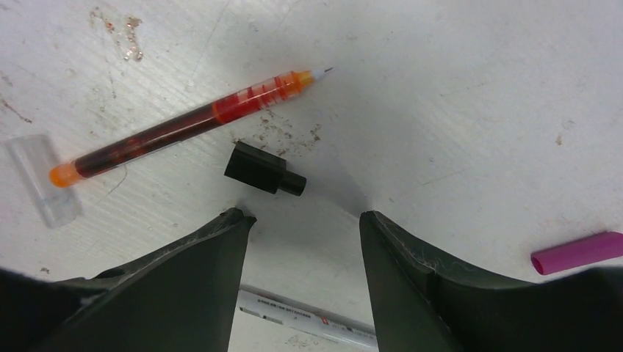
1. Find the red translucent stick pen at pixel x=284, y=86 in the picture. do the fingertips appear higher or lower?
Lower.
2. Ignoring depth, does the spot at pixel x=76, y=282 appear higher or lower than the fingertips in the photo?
Lower.
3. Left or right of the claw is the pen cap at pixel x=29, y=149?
left
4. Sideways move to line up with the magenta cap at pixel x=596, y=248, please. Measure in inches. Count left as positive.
-5.8
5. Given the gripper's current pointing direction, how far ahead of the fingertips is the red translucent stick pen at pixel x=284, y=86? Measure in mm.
20
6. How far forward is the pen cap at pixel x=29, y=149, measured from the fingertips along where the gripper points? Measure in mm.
8
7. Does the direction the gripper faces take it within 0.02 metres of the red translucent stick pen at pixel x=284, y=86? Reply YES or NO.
NO.
